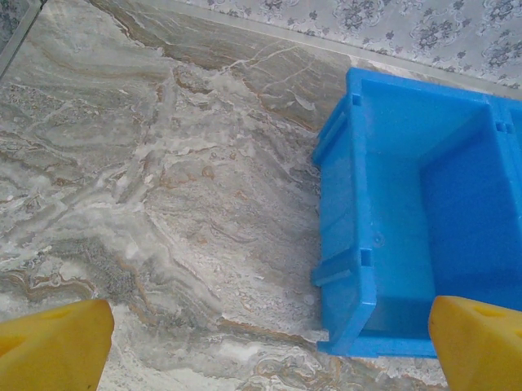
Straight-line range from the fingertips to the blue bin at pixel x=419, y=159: 0.360 m.
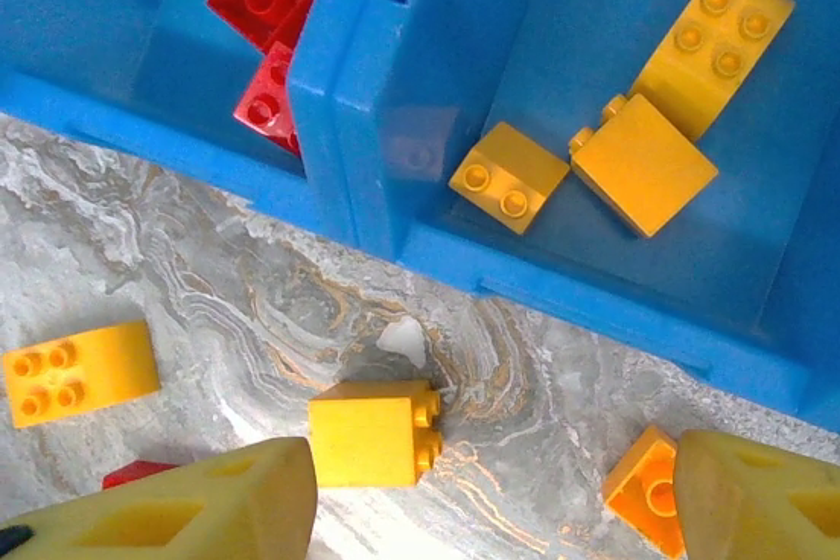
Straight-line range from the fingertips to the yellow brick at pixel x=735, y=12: 0.184 m.
